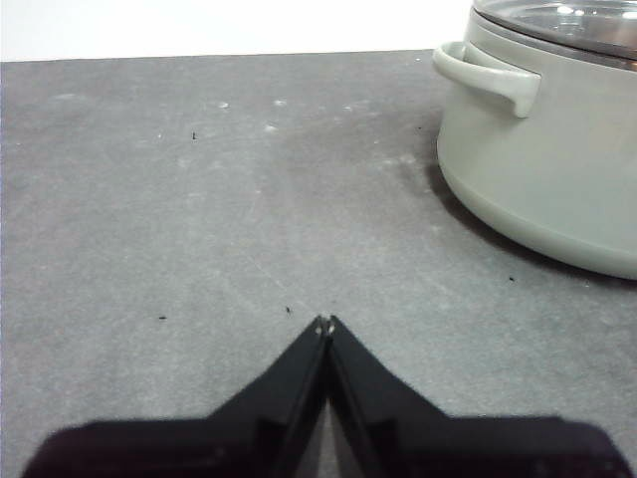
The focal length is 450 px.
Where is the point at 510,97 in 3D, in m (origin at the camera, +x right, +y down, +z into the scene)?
(0.102, -0.079, 0.253)

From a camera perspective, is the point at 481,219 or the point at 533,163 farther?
the point at 481,219

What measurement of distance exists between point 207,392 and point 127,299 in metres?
0.087

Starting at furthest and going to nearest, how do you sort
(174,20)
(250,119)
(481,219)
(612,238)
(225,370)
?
1. (174,20)
2. (250,119)
3. (481,219)
4. (612,238)
5. (225,370)

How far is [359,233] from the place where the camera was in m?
0.333

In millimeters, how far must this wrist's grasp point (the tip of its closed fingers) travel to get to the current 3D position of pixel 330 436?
98

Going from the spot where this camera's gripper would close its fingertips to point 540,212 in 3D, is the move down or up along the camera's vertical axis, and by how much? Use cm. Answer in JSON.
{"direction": "up", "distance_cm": 4.3}

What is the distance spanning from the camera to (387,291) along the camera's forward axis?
0.286 m

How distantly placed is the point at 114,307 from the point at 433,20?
2.168ft

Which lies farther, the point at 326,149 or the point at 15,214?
the point at 326,149

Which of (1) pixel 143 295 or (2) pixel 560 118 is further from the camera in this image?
(1) pixel 143 295

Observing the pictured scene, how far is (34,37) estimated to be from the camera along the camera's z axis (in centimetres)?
63.1

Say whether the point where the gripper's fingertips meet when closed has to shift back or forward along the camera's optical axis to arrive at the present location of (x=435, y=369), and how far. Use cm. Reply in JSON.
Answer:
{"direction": "forward", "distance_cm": 10.7}

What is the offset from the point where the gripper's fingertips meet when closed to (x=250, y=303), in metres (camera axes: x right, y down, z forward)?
(-0.046, 0.012, 0.141)

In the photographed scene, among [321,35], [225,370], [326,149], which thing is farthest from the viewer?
[321,35]

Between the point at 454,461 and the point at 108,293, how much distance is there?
269 millimetres

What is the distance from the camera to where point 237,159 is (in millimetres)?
417

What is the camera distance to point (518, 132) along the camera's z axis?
10.58 inches

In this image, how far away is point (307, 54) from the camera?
690 millimetres

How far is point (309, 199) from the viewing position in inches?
14.48

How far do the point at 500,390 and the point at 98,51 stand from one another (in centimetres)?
69.1

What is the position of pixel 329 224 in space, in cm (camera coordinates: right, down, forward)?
(0.3, -1.1, 34.2)

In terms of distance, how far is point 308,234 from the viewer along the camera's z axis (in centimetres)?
33.0

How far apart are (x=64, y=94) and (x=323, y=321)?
1.804 feet

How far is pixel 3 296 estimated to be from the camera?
27.3cm

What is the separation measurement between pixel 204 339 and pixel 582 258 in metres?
0.229

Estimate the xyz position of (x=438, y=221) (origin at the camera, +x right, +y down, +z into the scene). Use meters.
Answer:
(0.087, -0.014, 0.348)
